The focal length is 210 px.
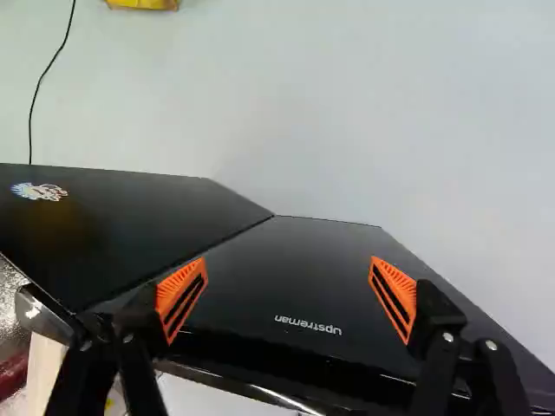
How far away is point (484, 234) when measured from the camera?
0.812 meters

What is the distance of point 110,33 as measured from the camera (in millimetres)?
1044

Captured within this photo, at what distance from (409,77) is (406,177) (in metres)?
0.386

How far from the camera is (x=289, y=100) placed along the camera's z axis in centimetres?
90.3

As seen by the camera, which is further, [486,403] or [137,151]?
[137,151]

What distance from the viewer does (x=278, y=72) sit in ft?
2.948

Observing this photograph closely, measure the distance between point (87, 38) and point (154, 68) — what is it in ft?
1.657

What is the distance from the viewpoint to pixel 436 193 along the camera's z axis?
83.1 centimetres

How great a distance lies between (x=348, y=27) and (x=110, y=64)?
3.956 feet

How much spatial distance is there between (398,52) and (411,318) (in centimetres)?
104.2

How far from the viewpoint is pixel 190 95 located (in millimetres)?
995

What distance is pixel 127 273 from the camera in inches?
11.05

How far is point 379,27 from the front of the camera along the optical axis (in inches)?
31.50

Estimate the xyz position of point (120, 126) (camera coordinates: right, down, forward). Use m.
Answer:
(-0.891, -0.488, 1.100)

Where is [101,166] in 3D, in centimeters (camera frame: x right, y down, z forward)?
(-105.2, -28.5, 116.4)

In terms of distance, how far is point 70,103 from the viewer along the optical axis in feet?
3.796

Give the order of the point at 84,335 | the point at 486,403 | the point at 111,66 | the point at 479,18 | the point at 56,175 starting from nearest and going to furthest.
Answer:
the point at 486,403, the point at 84,335, the point at 56,175, the point at 479,18, the point at 111,66

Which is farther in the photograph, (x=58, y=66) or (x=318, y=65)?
(x=58, y=66)

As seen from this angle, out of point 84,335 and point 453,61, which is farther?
point 453,61

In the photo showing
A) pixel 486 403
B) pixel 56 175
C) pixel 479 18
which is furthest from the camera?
pixel 479 18

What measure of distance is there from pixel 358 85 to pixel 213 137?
0.679m

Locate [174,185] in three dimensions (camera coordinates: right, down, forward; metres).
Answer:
(-0.368, -0.103, 0.685)

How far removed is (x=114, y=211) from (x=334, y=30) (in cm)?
101.5
